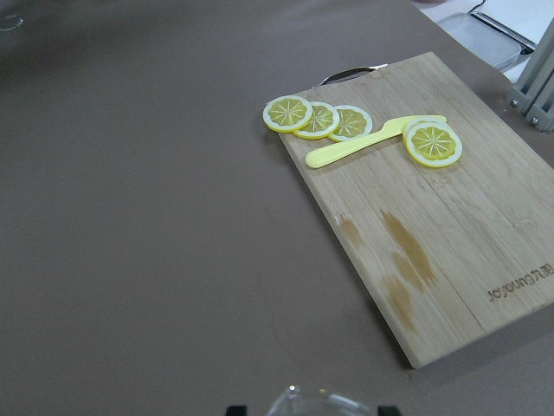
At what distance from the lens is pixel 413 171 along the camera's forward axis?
418 mm

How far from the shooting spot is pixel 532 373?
32.1 centimetres

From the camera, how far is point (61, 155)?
46.5cm

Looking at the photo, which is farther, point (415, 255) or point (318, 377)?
point (415, 255)

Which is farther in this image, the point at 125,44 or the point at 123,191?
the point at 125,44

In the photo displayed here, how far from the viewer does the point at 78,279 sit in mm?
377

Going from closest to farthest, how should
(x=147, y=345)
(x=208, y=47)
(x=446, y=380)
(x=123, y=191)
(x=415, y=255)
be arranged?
1. (x=446, y=380)
2. (x=147, y=345)
3. (x=415, y=255)
4. (x=123, y=191)
5. (x=208, y=47)

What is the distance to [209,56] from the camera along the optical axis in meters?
0.562

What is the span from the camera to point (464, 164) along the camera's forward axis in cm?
42.1

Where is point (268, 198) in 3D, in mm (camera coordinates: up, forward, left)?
(9, 425, 10)

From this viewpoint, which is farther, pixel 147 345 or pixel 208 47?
pixel 208 47

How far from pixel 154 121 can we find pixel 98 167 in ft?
0.291

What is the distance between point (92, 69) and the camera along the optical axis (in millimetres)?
552

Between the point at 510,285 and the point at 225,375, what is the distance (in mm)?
254

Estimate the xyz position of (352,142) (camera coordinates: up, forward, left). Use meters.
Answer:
(0.069, 0.432, -0.081)

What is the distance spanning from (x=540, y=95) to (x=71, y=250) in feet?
1.730

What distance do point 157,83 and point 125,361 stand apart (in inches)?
13.99

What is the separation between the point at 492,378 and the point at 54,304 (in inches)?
15.03

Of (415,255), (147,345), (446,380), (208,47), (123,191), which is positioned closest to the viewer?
(446,380)

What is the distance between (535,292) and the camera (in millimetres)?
342

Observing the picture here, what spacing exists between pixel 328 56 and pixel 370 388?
424 millimetres

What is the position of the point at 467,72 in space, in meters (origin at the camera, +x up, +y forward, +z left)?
(0.176, 0.525, -0.249)

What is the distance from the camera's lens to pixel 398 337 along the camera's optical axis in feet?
1.083
